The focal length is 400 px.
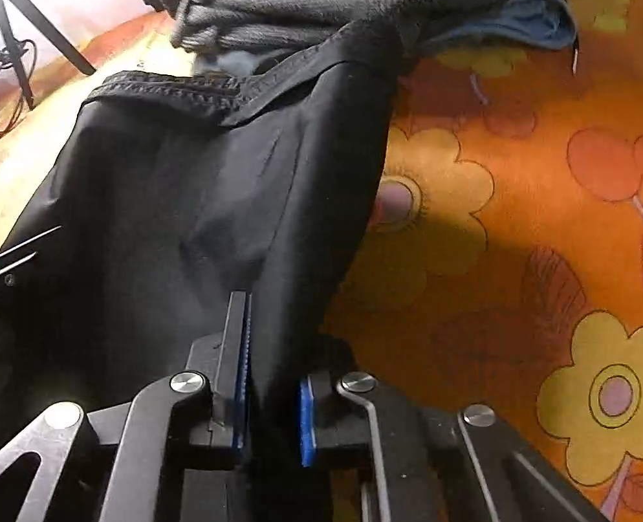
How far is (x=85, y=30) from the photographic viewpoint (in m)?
0.42

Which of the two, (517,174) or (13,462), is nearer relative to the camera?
(13,462)

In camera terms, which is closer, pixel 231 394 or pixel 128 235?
pixel 231 394

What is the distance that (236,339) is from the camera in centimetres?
9.5

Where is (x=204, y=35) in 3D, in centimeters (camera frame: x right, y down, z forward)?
(-6.9, -13.6, 20.7)

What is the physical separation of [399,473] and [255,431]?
0.134 ft

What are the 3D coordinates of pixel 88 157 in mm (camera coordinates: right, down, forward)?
(-104, -44, 153)

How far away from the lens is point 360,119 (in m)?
0.11

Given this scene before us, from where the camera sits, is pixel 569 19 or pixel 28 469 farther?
pixel 569 19

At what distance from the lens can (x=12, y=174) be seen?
1.012 ft

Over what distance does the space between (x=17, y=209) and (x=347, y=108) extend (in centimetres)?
31.8

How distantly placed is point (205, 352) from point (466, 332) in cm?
10.4

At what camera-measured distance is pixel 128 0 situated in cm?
39.4

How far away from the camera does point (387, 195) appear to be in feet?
0.63

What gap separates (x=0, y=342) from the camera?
0.12 meters

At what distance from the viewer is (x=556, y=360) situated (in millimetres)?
136

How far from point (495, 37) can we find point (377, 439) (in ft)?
0.86
